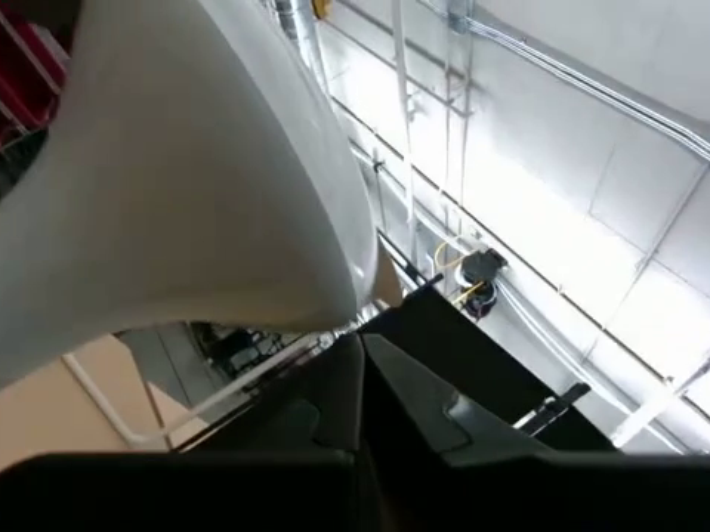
the spot at (x=253, y=415) or the spot at (x=589, y=118) farther away:
The spot at (x=589, y=118).
depth at the spot at (x=650, y=438):
10.9 ft.
the spot at (x=482, y=52) camera depth:
9.3 ft.
the spot at (x=426, y=166) distance to camera:
13.0 ft.
the spot at (x=616, y=392) range from camera:
11.6 ft.
real distance the spot at (x=482, y=52) to the spot at (x=253, y=415):
8.1 ft.
distance the spot at (x=650, y=438) to the spot at (x=616, y=392):
1.1 ft.
